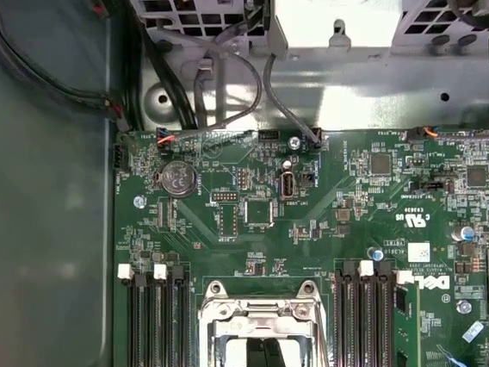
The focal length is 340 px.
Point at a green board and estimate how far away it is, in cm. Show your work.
Pixel: (376, 191)
Edge pixels: (120, 270), (485, 270)
Span in pixels = 485 - 120 = 365 px
Real span ≈ 21.5 cm
Distance = focal length * real span / span in pixels = 340 * 21.5 / 365 = 20.0 cm
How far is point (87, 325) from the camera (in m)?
0.18
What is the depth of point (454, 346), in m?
0.20
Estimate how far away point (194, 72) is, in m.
0.23
